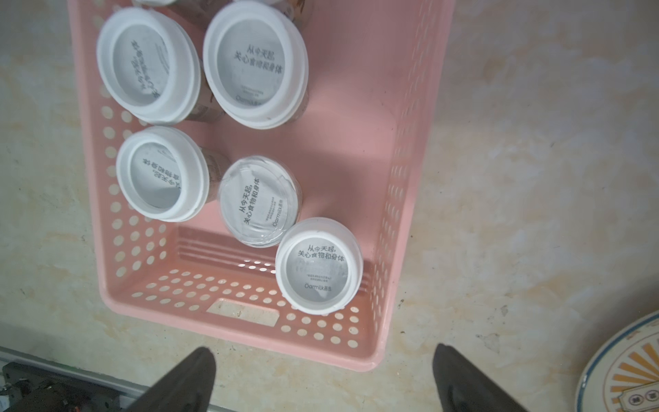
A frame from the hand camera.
The arm's lateral step to align the jaws with the white lid at (252, 39) is 0.049m left.
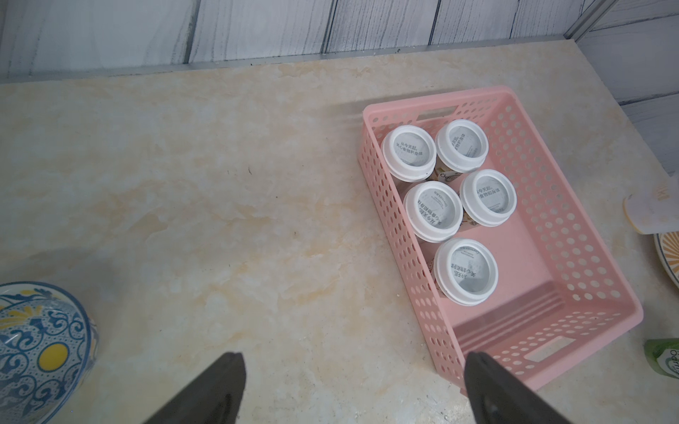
The arm's lateral step to align the jaws with the blue patterned bowl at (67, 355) is 0.270m left.
